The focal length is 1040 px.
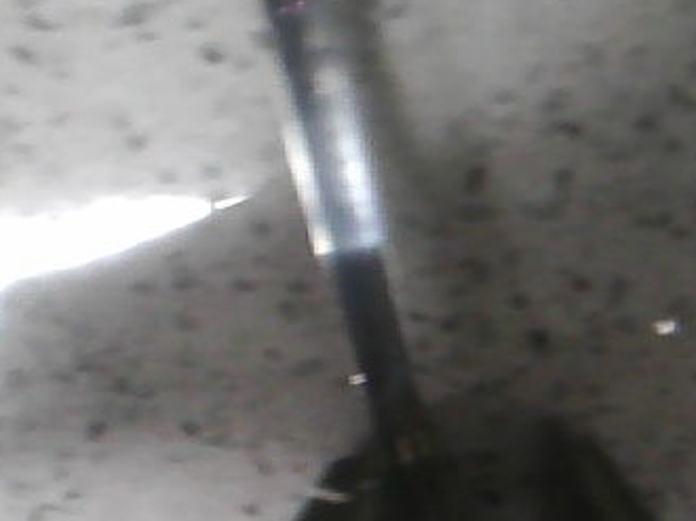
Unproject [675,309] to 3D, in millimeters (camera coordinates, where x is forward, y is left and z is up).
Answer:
(114, -37, -5)

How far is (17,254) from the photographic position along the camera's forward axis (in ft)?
0.380

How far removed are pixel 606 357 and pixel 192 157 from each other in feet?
0.166

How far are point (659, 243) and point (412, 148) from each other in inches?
1.15

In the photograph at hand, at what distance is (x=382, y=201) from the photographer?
0.112m

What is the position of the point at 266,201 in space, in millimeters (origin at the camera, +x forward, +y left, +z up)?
(112, 9, 6)

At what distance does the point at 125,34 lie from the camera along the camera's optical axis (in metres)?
0.108

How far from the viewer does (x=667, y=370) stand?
4.57 inches

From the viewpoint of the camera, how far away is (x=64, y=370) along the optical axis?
12.0cm

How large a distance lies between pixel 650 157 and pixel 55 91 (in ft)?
0.205

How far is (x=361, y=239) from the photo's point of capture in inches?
4.45

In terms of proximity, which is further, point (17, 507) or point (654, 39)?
point (17, 507)

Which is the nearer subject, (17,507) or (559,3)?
(559,3)

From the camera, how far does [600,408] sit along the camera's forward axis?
11.8 cm

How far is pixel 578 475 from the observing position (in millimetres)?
105

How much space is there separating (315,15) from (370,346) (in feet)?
0.120

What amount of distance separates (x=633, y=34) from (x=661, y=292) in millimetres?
29

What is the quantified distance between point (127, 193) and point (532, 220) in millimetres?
43

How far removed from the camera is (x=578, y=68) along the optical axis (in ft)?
0.349

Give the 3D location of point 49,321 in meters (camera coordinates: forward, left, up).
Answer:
(0.118, 0.032, -0.007)
